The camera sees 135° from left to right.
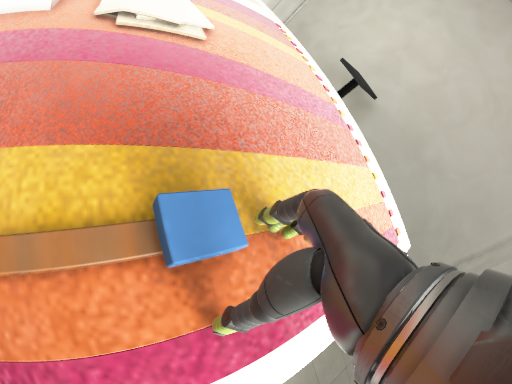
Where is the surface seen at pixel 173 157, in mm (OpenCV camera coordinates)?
(-80, -34, 200)

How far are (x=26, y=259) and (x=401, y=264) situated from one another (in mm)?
210

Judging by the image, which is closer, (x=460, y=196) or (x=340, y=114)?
(x=340, y=114)

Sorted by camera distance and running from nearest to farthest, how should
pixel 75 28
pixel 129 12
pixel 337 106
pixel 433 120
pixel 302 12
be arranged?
pixel 75 28 → pixel 129 12 → pixel 337 106 → pixel 433 120 → pixel 302 12

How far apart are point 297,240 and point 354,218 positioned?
15.7cm

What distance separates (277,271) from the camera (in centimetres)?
10.2

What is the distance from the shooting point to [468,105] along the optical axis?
1.119 metres

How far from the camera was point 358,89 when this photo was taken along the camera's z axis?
1967mm

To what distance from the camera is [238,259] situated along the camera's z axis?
7.68 inches

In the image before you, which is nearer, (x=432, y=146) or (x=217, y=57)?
(x=217, y=57)

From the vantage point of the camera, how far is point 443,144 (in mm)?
1368

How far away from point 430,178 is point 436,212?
0.307 m

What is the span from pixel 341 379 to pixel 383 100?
2.427 m

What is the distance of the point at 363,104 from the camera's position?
6.393 feet

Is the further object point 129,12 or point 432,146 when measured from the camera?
point 432,146

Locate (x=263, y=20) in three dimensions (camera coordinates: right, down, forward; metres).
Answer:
(0.030, -0.678, 0.673)

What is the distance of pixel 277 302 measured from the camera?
0.323ft

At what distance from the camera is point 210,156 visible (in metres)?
0.228

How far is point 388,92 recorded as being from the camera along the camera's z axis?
1718mm

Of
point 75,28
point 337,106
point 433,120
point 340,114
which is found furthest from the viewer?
point 433,120

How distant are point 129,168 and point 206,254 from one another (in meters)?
0.102

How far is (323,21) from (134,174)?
3.133 m

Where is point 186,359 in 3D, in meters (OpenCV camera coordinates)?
(-0.053, 0.128, 0.126)
